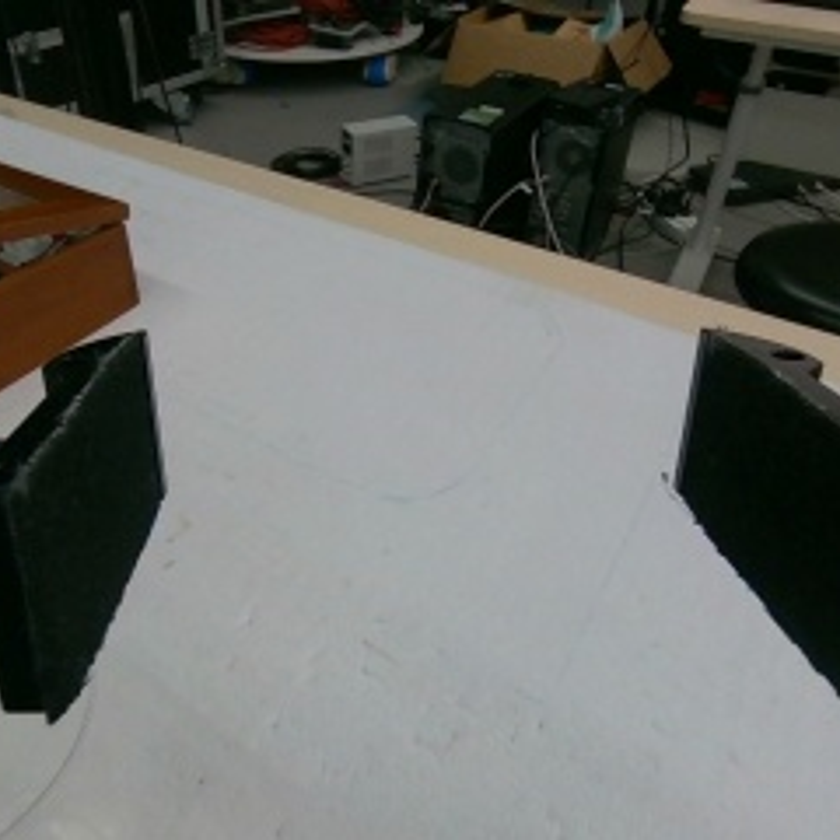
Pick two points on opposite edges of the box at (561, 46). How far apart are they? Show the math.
Real size ~ 65.9 cm
Endpoints: (453, 44), (660, 48)
Apparent size = sqrt((660 - 453)**2 + (48 - 44)**2) = 207 px
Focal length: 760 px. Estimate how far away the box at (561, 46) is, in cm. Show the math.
Depth = focal length * real size / apparent size = 760 * 65.9 / 207 = 242.0 cm
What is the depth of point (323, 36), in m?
2.740
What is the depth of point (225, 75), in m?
2.664
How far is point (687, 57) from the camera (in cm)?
249.6
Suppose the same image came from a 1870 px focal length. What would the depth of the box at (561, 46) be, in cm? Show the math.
Depth = focal length * real size / apparent size = 1870 * 65.9 / 207 = 595.3 cm
